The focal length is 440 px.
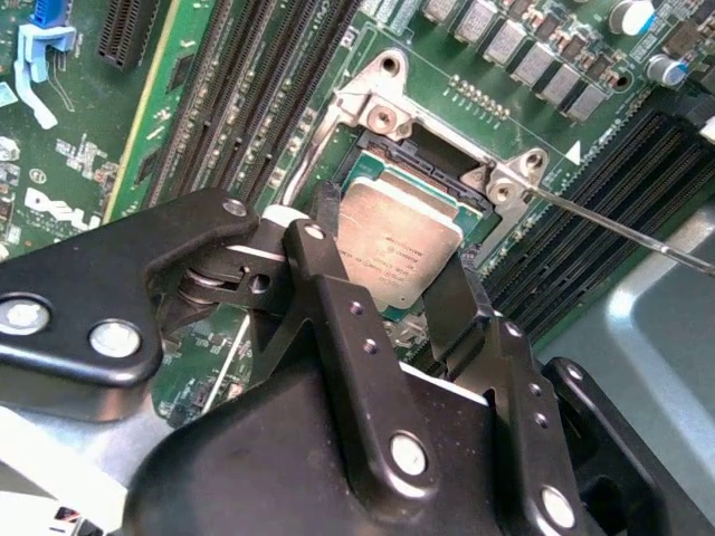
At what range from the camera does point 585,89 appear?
12.5 centimetres

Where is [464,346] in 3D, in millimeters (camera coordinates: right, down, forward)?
(30, 23, 124)

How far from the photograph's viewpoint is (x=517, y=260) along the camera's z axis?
0.162 m

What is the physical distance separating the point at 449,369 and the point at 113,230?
3.61 inches

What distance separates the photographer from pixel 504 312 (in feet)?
0.577

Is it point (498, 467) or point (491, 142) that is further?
point (491, 142)

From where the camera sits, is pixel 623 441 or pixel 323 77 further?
pixel 323 77

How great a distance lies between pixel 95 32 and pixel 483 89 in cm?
11.2

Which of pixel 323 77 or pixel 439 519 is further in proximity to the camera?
pixel 323 77

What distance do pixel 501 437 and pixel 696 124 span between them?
0.103 metres

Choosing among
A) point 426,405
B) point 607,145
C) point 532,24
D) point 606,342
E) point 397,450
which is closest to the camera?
point 397,450

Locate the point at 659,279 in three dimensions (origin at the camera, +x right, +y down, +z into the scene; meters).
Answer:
(0.114, 0.005, 0.164)

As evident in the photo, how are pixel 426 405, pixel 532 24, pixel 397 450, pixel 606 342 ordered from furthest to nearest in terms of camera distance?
pixel 606 342 → pixel 532 24 → pixel 426 405 → pixel 397 450

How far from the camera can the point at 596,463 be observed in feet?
0.317

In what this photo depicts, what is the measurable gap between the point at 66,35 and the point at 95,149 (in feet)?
0.110

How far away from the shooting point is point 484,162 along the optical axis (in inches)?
5.40

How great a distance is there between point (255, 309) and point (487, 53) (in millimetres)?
92

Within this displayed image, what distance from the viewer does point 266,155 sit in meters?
0.138

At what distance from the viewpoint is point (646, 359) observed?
0.153 meters

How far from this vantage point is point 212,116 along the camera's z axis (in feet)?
0.430

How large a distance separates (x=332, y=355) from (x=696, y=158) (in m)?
0.140

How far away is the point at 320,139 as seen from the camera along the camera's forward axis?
0.139 m

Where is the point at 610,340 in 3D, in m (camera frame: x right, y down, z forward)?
(0.096, 0.028, 0.166)
